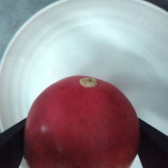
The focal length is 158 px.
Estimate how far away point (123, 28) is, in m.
0.135
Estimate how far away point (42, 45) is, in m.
0.158
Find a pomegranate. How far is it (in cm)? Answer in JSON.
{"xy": [83, 122], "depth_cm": 8.3}
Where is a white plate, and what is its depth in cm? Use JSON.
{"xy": [35, 52], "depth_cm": 16.1}
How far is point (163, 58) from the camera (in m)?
0.130
